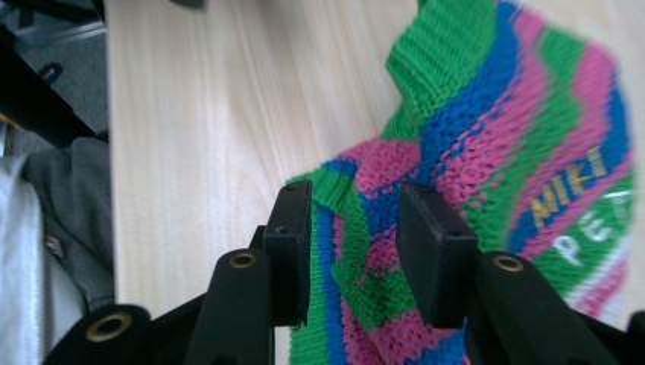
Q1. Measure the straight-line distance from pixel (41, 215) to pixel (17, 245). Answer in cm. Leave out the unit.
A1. 3.1

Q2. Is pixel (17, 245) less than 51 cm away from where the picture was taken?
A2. Yep.

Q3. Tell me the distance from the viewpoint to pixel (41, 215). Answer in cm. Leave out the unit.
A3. 26.0

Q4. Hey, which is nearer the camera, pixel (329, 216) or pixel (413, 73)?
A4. pixel (413, 73)

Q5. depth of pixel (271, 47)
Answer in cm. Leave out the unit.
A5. 18.8

